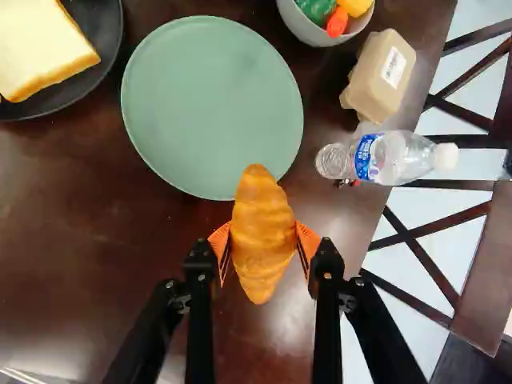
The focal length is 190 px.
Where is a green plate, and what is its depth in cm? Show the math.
Position in the image: (212, 103)
Opposite edges: (132, 140), (289, 71)
Size in the image = √((289 - 132)² + (140 - 71)²) = 171 px
True size ≈ 25.4 cm
Distance from the camera = focal length × true size / size in the image = 190 × 25.4 / 171 = 28.2 cm
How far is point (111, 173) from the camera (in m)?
0.254
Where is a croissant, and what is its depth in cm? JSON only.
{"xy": [264, 239], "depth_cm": 16.2}
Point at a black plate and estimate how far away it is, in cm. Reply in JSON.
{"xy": [98, 18], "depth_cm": 22.9}
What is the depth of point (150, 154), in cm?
25.3
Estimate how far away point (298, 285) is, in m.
0.361
